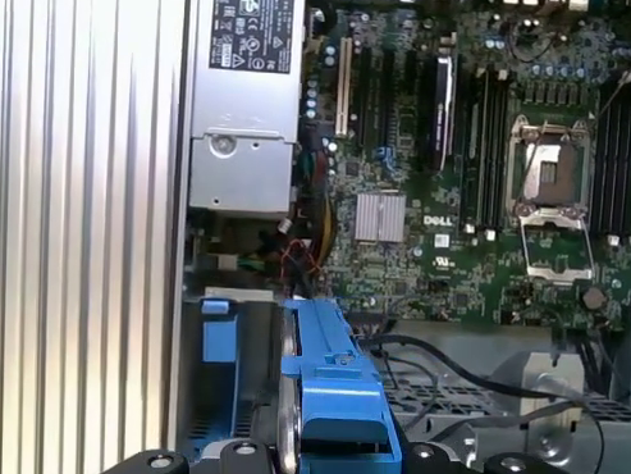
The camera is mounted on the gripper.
How far away does the blue carrier seen at <337, 411> sit from the point where this was shot in millimetres? Just the number.
98
So how far away from us is the spot at <355, 285> in this picture in millimetres? Just the number.
466
what depth is the spot at <415, 172> at
Use millimetres. Just the number.
471
Depth estimate for the spot at <591, 171>, please. Use millimetres. Just the number.
484
